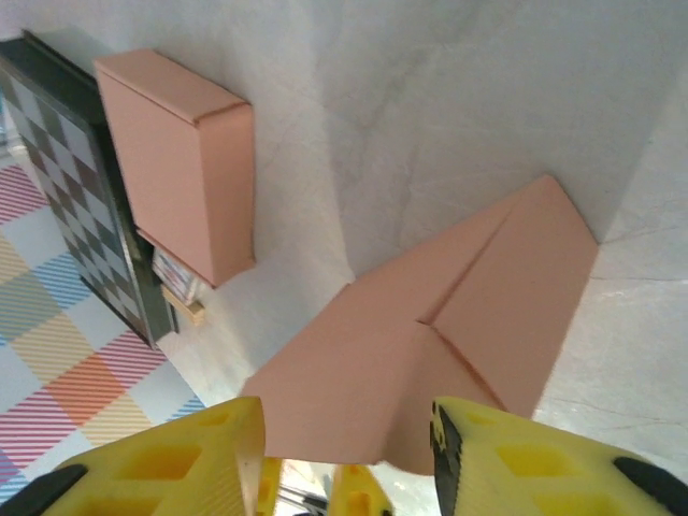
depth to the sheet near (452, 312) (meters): 0.131
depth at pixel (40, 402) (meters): 0.667
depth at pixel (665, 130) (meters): 0.143
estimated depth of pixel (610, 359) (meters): 0.202
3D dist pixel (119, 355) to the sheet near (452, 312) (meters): 0.760
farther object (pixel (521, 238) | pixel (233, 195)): pixel (233, 195)
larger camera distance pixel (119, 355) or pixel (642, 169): pixel (119, 355)
